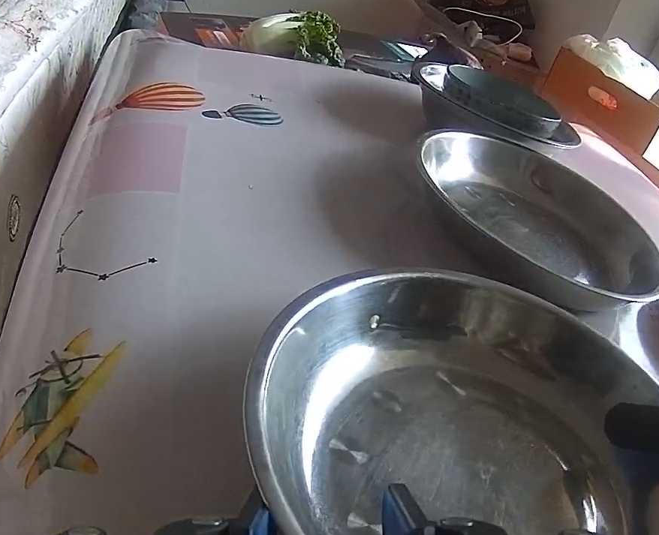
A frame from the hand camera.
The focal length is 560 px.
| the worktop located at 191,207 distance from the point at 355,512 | 19.9cm |
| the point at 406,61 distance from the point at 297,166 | 61.6cm |
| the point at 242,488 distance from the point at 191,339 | 7.2cm |
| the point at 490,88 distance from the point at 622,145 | 75.0cm |
